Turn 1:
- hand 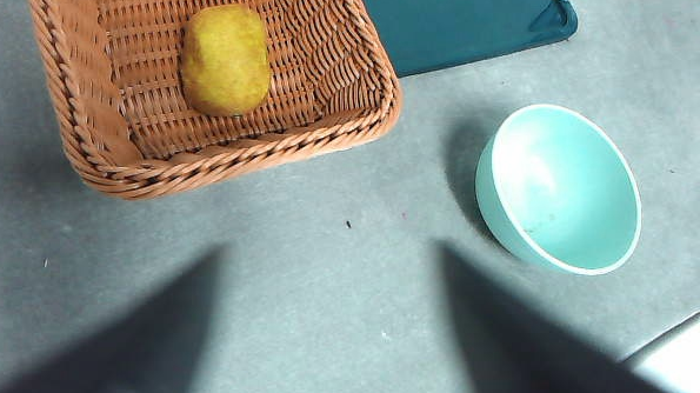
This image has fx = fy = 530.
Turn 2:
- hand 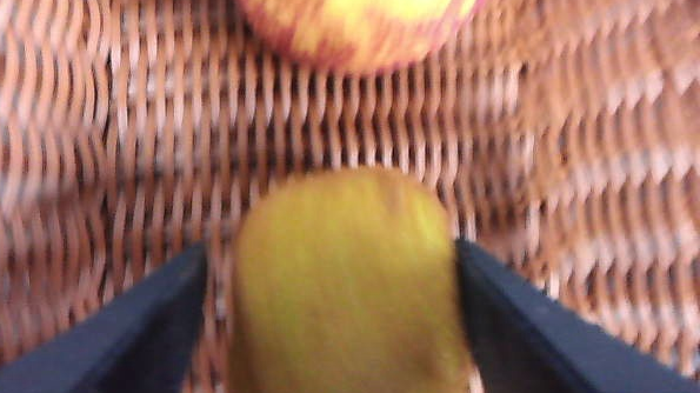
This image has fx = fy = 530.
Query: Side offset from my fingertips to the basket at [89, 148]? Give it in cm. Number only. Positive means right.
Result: -6.7
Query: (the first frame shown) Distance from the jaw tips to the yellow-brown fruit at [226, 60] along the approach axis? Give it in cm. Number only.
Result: 20.4
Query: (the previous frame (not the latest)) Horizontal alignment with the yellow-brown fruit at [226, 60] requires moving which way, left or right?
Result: left
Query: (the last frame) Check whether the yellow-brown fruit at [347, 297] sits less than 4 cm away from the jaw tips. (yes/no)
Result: yes
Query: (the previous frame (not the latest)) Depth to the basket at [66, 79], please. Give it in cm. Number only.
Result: 27.4
